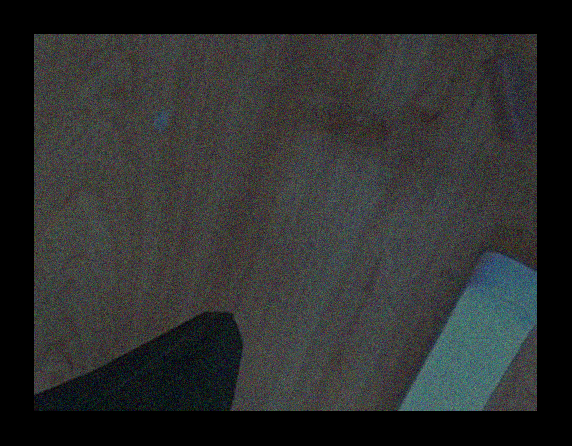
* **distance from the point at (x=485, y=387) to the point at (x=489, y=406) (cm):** 2.9
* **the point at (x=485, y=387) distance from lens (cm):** 28.0
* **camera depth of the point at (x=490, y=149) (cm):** 27.1
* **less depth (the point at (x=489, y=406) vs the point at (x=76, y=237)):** point at (x=489, y=406)
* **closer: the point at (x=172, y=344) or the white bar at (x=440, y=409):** point at (x=172, y=344)
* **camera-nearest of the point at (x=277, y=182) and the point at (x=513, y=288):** point at (x=513, y=288)
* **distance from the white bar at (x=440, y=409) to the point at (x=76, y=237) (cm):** 17.8
